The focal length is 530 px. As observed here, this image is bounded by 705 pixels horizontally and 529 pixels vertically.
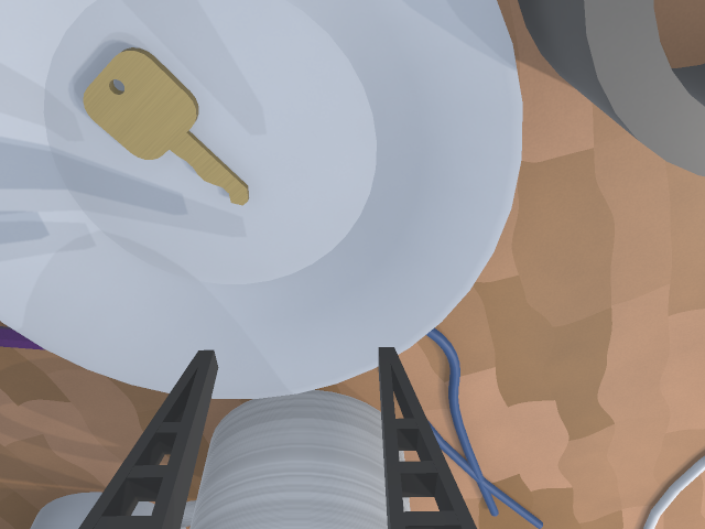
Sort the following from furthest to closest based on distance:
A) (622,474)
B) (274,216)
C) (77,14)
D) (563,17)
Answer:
(622,474) > (274,216) > (77,14) > (563,17)

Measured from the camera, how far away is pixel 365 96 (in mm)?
147

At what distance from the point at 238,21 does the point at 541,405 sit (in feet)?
0.62

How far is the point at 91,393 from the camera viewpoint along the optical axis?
0.718 feet

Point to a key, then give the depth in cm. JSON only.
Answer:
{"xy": [155, 117], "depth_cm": 14.6}

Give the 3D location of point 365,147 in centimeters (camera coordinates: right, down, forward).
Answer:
(0.4, -3.4, 15.6)

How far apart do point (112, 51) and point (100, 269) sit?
2.73 inches

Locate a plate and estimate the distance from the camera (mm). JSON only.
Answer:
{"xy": [323, 159], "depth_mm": 158}

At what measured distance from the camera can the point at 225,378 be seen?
0.19 m

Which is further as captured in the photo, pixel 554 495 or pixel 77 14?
pixel 554 495

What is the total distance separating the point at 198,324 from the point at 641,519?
9.97 inches

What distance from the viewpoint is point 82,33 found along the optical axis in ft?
0.45

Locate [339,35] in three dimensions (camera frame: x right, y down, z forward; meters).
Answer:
(-0.003, -0.059, 0.137)

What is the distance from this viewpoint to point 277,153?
6.15 inches

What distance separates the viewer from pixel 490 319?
19.9 cm

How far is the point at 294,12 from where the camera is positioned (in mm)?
135

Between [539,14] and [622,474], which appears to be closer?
[539,14]

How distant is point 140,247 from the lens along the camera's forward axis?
0.17m
